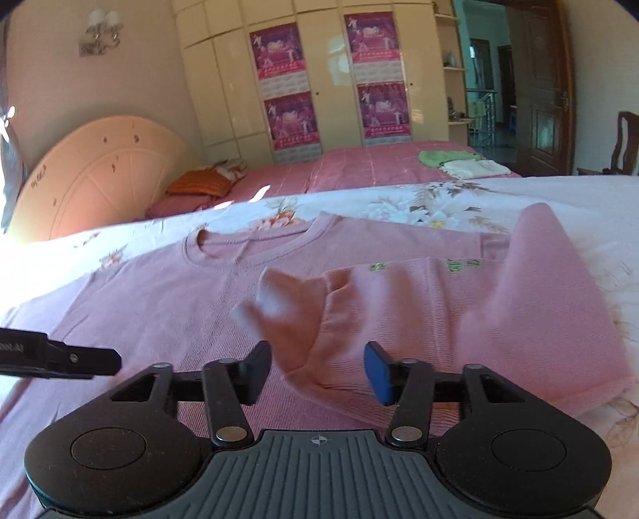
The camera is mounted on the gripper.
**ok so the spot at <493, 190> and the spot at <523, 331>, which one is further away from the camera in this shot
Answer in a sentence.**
Between the spot at <493, 190> and the spot at <523, 331>, the one lying at greater depth is the spot at <493, 190>.

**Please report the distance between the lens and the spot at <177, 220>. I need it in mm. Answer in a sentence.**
In this image, the depth of the spot at <177, 220> is roughly 436 millimetres.

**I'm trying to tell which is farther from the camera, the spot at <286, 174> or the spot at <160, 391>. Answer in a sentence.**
In this photo, of the spot at <286, 174> and the spot at <160, 391>, the more distant one is the spot at <286, 174>.

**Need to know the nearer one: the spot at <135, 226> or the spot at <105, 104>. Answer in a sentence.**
Between the spot at <135, 226> and the spot at <105, 104>, the one more in the foreground is the spot at <135, 226>.

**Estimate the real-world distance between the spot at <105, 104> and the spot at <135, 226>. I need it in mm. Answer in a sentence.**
The segment joining the spot at <105, 104> and the spot at <135, 226> has a length of 1400 millimetres.

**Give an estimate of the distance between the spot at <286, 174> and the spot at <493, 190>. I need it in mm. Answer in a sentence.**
A straight line from the spot at <286, 174> to the spot at <493, 190> would be 1532 millimetres long.

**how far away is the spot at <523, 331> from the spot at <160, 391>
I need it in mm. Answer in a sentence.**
Taking depth into account, the spot at <160, 391> and the spot at <523, 331> are 183 millimetres apart.

